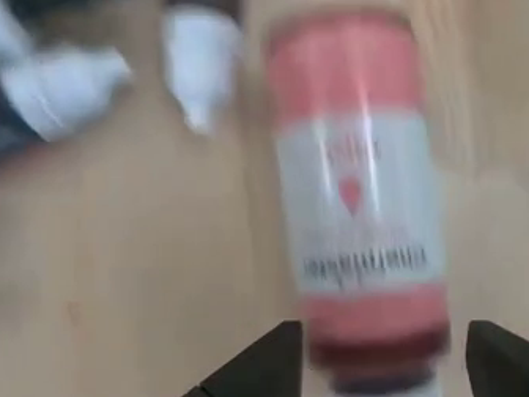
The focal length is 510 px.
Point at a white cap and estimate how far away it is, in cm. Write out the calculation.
Pixel: (60, 85)
Edge pixels: (13, 108), (130, 69)
Size in pixels = √((130 - 13)² + (108 - 69)²) = 123 px
True size ≈ 2.6 cm
Distance = focal length × true size / size in pixels = 510 × 2.6 / 123 = 10.8 cm
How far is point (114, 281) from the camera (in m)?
0.13
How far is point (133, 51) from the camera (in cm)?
13.0
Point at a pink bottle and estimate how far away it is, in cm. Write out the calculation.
Pixel: (361, 200)
Edge pixels: (297, 280), (444, 260)
Size in pixels = √((444 - 297)² + (280 - 260)²) = 148 px
True size ≈ 3.2 cm
Distance = focal length × true size / size in pixels = 510 × 3.2 / 148 = 11.0 cm
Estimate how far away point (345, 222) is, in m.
0.10
